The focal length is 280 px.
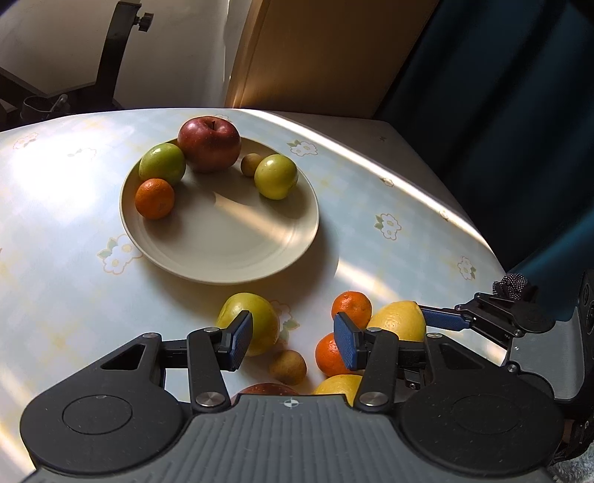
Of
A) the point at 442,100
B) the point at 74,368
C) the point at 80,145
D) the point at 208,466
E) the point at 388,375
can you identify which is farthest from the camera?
the point at 442,100

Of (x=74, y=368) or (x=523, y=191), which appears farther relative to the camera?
(x=523, y=191)

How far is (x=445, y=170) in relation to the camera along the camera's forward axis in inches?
20.29

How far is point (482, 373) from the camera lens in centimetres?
6.1

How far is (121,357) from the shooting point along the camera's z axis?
0.07 meters

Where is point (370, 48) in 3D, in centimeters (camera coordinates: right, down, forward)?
(13.8, -37.5, 39.5)

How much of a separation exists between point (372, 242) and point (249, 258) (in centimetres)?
15.3

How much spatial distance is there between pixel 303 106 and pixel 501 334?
48.5 cm

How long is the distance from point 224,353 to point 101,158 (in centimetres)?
30.5

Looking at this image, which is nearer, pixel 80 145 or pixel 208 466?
pixel 208 466

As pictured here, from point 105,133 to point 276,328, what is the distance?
33.7 cm

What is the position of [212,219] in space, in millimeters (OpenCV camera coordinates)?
(-81, -31, 258)

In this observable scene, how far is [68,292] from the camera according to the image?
0.565ft

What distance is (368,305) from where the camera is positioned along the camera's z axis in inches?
9.11

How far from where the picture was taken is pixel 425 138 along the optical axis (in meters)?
0.53

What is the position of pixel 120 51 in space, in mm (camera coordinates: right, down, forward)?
(-431, -491, 437)

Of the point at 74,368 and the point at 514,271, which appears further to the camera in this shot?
the point at 514,271

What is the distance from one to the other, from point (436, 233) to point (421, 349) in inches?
13.22

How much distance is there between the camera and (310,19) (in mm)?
321

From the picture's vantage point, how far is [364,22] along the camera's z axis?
34.1 cm

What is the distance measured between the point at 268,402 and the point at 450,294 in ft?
1.08

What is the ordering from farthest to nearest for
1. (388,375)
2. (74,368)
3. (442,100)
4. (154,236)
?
(442,100), (154,236), (74,368), (388,375)

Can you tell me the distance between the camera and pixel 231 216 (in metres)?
0.27
